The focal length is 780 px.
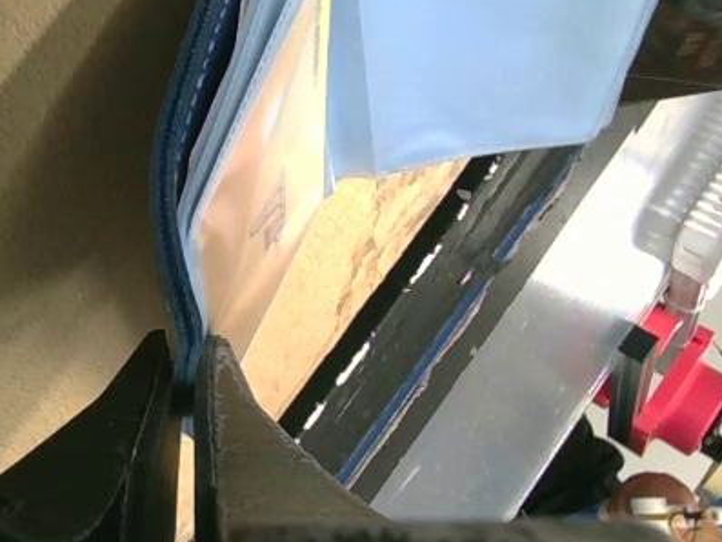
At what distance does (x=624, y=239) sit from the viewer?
0.557 meters

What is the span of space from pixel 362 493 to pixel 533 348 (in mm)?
175

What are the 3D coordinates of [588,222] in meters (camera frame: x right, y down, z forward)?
(0.122, -0.027, 0.454)

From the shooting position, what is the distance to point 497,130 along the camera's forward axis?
184 millimetres

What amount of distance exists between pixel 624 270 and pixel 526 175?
1.023 ft

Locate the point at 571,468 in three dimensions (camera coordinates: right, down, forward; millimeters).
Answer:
(273, 260, 1118)

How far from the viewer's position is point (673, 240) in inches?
28.09

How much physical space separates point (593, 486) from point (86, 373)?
1055 millimetres

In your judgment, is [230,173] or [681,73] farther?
[681,73]

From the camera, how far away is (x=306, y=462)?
87 mm

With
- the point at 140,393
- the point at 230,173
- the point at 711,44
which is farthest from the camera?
the point at 711,44

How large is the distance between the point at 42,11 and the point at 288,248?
71 millimetres

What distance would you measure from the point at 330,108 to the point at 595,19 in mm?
54

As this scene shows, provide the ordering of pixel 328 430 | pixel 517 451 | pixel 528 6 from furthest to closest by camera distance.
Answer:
1. pixel 517 451
2. pixel 328 430
3. pixel 528 6

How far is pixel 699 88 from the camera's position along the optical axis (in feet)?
0.653

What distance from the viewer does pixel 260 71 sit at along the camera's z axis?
0.122m

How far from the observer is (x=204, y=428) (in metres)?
0.095

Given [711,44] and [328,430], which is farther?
[328,430]

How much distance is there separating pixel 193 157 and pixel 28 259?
45 millimetres

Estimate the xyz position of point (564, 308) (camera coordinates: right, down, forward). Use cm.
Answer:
(12.2, 2.2, 51.0)

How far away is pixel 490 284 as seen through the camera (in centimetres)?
35.7

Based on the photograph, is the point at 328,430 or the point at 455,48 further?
the point at 328,430

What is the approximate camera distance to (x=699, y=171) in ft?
2.162
